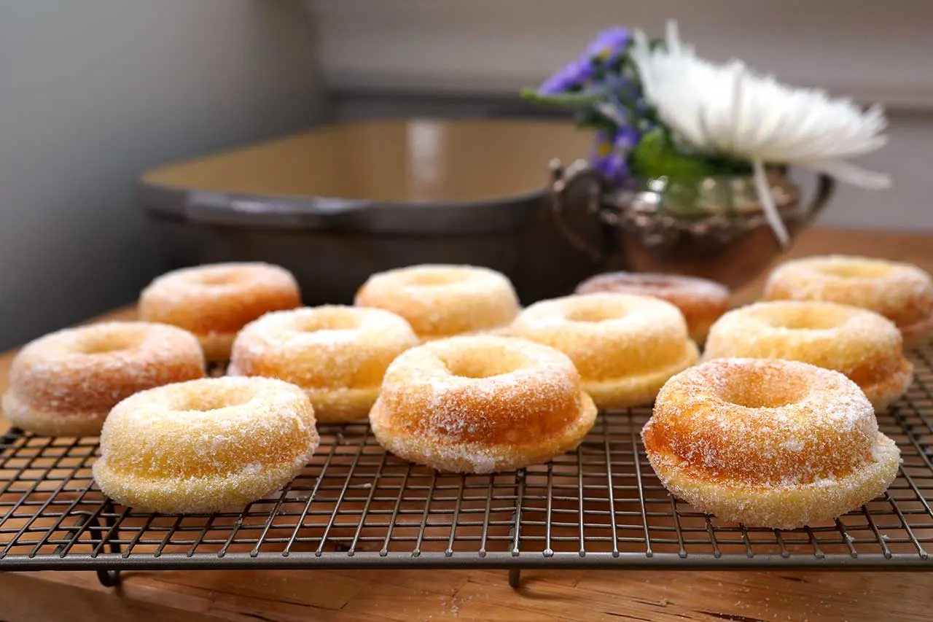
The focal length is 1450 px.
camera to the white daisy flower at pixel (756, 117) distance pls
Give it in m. approximately 0.690 meters
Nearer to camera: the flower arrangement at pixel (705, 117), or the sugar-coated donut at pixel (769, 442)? the sugar-coated donut
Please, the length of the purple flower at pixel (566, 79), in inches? approximately 1.2 inches
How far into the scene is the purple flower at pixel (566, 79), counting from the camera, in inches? approximately 29.3 inches
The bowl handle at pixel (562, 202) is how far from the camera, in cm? approximately 72.0 centimeters
